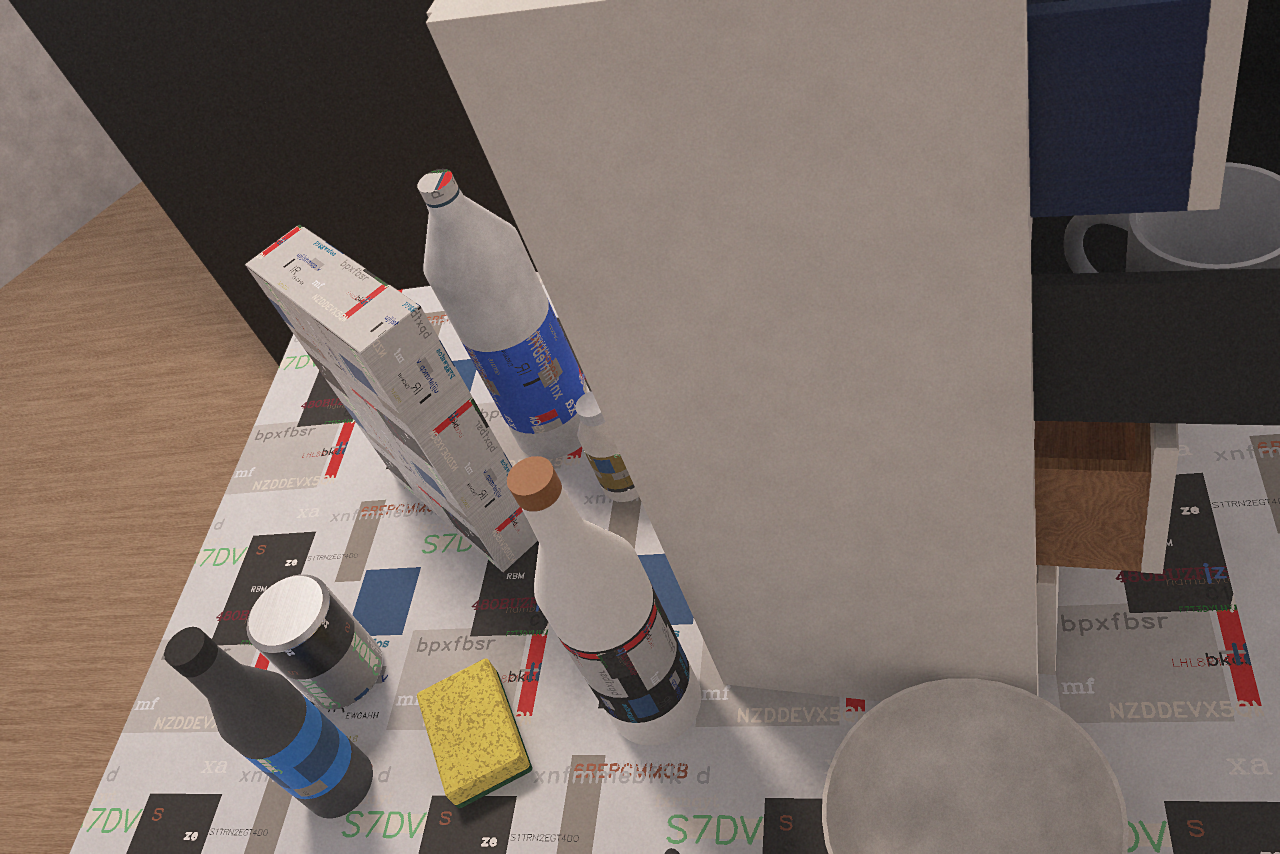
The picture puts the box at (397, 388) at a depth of 85.5 cm.
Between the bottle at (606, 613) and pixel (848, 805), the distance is 22.0 cm.
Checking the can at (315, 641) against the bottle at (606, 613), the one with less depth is the bottle.
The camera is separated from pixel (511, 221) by 200.1 cm.
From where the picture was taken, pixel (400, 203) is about 199.9 cm away.
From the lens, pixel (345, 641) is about 94.3 cm away.
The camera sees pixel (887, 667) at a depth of 81.0 cm.
